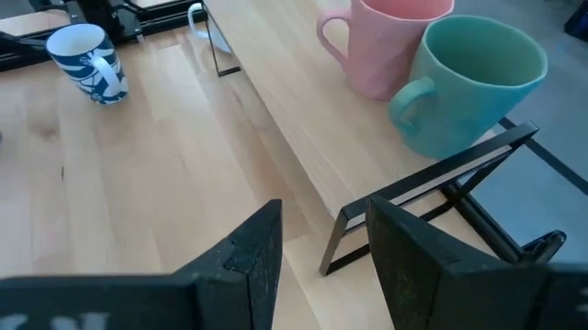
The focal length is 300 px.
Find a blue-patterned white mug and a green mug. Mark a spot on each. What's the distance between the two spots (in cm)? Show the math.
Blue-patterned white mug: pixel (80, 49), depth ≈ 42.9 cm
Green mug: pixel (479, 69), depth ≈ 25.2 cm
Gap across the image ≈ 47.3 cm
Depth gap = 42.9 - 25.2 = 17.7 cm
Total distance = √(gap across the image² + depth gap²) = √(47.3² + 17.7²) = 50.5 cm
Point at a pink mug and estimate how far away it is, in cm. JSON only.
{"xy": [387, 22], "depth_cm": 24.2}
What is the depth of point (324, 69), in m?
0.347
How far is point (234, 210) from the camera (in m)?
0.409
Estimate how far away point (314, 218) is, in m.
0.404
